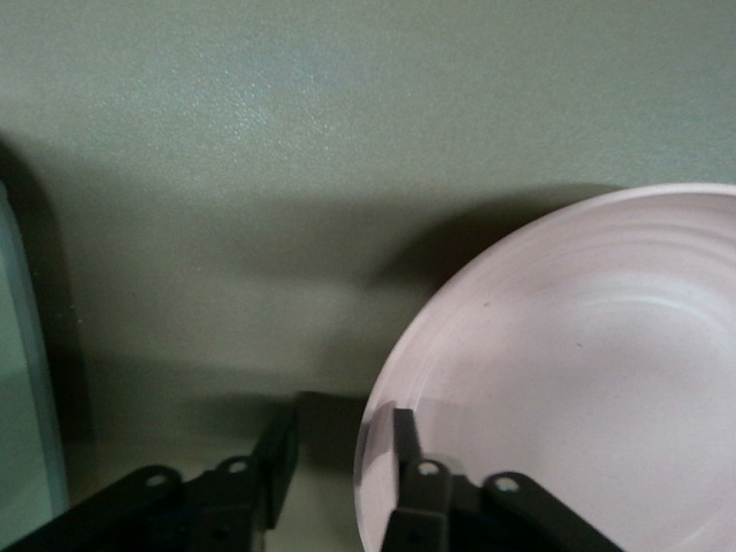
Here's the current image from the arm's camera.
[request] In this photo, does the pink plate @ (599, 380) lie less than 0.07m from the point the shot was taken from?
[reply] Nope.
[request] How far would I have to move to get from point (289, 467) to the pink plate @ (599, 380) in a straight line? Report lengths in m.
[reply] Around 0.119m.
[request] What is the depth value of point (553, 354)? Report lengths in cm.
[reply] Around 16.4cm.
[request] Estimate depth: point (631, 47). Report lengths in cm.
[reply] Around 14.2cm.
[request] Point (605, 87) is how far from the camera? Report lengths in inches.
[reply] Around 5.7in.
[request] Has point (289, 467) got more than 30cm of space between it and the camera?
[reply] Nope.
